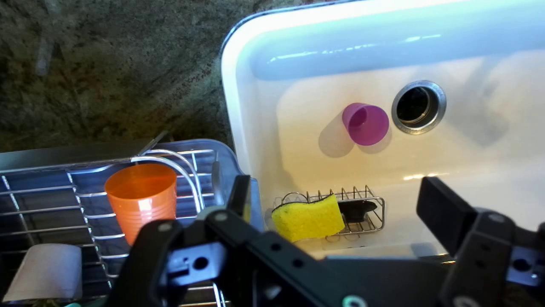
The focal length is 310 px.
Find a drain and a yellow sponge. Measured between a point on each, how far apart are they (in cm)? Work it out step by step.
Drain: pixel (419, 107), depth ≈ 67.1 cm
Yellow sponge: pixel (303, 220), depth ≈ 55.6 cm
Gap across the image ≈ 33.8 cm
Depth gap = 67.1 - 55.6 = 11.5 cm
Total distance = sqrt(gap across the image^2 + depth gap^2) = sqrt(33.8^2 + 11.5^2) = 35.7 cm
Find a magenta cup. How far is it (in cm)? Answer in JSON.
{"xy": [364, 116], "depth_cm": 66.0}
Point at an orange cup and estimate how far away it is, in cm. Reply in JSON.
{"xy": [141, 186], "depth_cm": 35.0}
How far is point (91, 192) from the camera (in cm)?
41.1
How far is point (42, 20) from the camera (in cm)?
39.1
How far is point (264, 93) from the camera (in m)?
0.64
